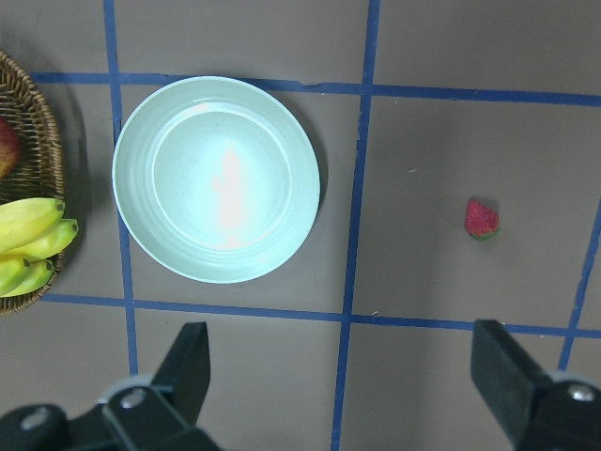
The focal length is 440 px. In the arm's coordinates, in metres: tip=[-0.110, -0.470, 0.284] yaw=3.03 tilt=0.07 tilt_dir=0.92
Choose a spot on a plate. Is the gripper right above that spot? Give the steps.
Plate: pixel (216, 174)
Spot straight below the gripper: (335, 188)
Error right in the image: about -0.117 m
Error up in the image: about 0.016 m
Image right, in the arm's axes = (cos(yaw), sin(yaw)) = (cos(3.03), sin(3.03)) = (-0.994, 0.111)
Image up, in the arm's axes = (-sin(yaw), cos(yaw)) = (-0.111, -0.994)
Move = error right * image right + error up * image up = -0.117 * (-0.994, 0.111) + 0.016 * (-0.111, -0.994) = (0.115, -0.029) m
Goal = tip + move = (-0.110, -0.470) + (0.115, -0.029) = (0.005, -0.499) m
Distance to move = sqrt(0.115^2 + (-0.029)^2) = 0.119 m
Lined up (within 0.02 m)? 0.119 >= 0.02, so no
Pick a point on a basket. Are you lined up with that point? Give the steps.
Basket: pixel (38, 176)
Spot straight below the gripper: (335, 188)
Error right in the image: about -0.295 m
Error up in the image: about 0.016 m
Image right, in the arm's axes = (cos(yaw), sin(yaw)) = (cos(3.03), sin(3.03)) = (-0.994, 0.111)
Image up, in the arm's axes = (-sin(yaw), cos(yaw)) = (-0.111, -0.994)
Move = error right * image right + error up * image up = -0.295 * (-0.994, 0.111) + 0.016 * (-0.111, -0.994) = (0.291, -0.049) m
Goal = tip + move = (-0.110, -0.470) + (0.291, -0.049) = (0.181, -0.519) m
Distance to move = sqrt(0.291^2 + (-0.049)^2) = 0.295 m
Lined up (within 0.02 m)? 0.295 >= 0.02, so no
